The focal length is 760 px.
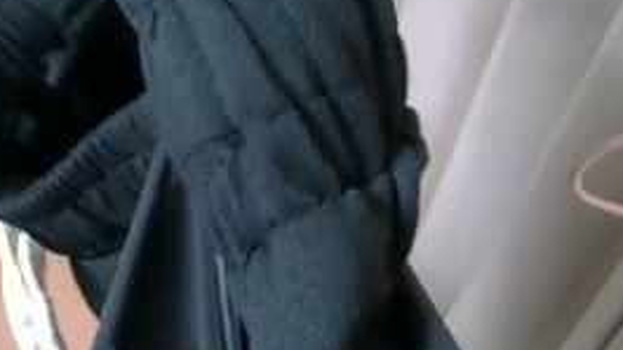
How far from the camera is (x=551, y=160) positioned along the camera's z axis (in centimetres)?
109.6

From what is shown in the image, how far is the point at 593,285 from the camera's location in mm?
1059

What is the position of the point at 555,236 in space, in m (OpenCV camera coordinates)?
(0.336, 0.085, 1.119)

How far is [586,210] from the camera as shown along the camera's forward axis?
3.449ft

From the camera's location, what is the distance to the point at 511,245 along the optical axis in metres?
1.214

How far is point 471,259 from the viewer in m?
1.329

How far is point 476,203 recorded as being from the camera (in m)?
1.298

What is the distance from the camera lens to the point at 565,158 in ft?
3.520

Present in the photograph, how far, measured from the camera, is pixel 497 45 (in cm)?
117.8

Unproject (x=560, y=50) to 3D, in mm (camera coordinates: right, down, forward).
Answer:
(323, -165, 1051)

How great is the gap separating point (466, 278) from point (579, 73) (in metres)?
0.455

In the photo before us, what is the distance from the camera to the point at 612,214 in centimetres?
100.9

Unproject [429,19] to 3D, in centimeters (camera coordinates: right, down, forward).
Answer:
(19.9, -27.0, 135.1)
